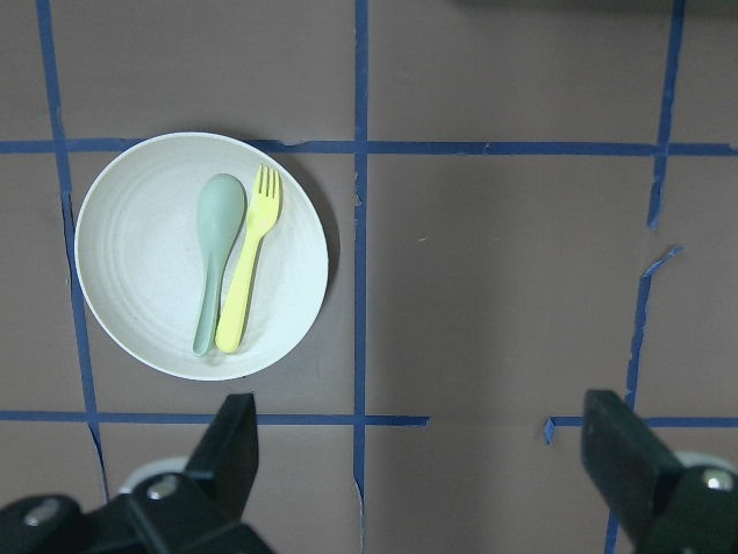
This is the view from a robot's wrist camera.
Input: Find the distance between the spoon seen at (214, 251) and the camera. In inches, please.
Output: Looks like 17.3 in.
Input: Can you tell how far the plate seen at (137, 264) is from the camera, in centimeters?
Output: The depth is 45.2 cm.
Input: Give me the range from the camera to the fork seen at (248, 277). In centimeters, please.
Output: 44.5 cm.
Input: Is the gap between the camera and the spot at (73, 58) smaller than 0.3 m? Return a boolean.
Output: false
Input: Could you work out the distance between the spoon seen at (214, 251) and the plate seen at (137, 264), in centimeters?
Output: Approximately 6.9 cm.
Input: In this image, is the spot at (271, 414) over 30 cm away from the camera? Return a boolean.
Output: true
